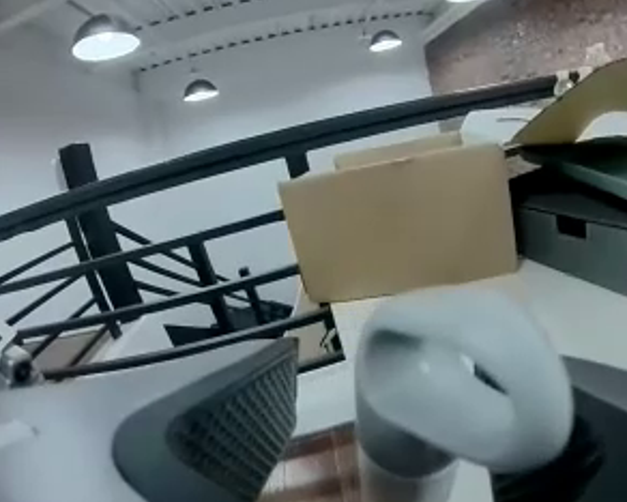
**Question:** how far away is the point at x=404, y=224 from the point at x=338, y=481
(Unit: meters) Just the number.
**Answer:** 0.95

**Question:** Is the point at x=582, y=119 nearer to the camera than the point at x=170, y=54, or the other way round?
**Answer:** point at x=582, y=119

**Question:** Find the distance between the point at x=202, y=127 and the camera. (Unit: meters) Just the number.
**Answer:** 5.61

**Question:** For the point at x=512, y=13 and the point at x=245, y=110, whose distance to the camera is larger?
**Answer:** point at x=245, y=110

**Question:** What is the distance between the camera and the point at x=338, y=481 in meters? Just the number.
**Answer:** 0.92

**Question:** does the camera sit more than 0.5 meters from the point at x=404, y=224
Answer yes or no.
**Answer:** no

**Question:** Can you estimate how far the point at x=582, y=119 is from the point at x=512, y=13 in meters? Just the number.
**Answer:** 4.42

